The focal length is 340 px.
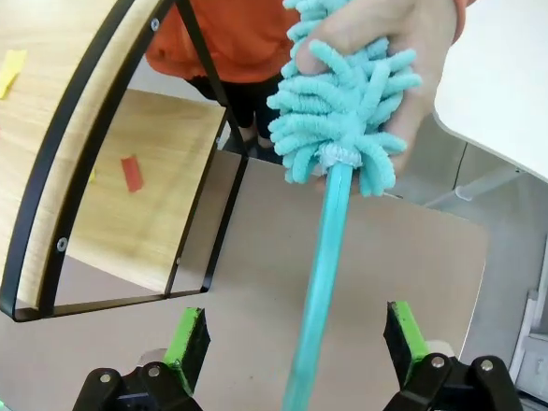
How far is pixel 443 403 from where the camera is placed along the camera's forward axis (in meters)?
0.085

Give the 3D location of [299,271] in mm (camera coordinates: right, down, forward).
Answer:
(36, 91, 463)

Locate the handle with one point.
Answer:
[318,286]

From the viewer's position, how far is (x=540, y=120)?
44.4cm

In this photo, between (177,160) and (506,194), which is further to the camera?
(506,194)

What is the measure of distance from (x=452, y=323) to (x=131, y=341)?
482 mm

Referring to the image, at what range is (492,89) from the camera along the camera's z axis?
462 millimetres

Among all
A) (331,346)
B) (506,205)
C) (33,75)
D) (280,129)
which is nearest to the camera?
(280,129)

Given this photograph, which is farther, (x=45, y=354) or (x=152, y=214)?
(x=45, y=354)

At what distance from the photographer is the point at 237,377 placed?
17.61 inches

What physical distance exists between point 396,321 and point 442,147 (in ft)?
4.282

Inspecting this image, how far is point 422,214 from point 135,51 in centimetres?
41.4

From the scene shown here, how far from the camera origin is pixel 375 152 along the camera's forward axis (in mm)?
135

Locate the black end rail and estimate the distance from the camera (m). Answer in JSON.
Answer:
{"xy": [98, 128], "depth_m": 0.166}

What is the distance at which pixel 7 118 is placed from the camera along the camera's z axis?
0.592 feet

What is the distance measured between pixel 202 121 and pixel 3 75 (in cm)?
20.6

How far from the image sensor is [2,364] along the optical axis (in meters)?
0.503

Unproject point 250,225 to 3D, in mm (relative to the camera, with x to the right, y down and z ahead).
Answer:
(-34, 29, 486)

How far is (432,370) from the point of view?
0.287 ft
